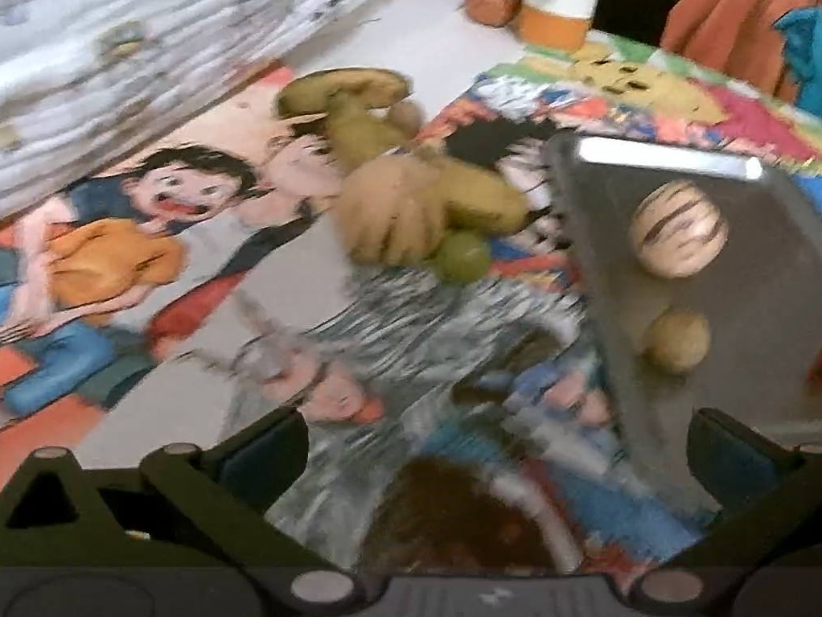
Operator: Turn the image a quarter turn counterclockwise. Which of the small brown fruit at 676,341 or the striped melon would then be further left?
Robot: The striped melon.
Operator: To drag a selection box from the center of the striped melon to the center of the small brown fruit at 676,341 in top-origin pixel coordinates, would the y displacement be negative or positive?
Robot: Positive.
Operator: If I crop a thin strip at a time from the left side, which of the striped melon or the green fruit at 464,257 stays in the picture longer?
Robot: The striped melon.
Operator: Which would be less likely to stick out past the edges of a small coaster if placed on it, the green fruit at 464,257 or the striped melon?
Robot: The green fruit.
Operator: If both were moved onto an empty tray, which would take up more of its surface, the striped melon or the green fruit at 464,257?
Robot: The striped melon.
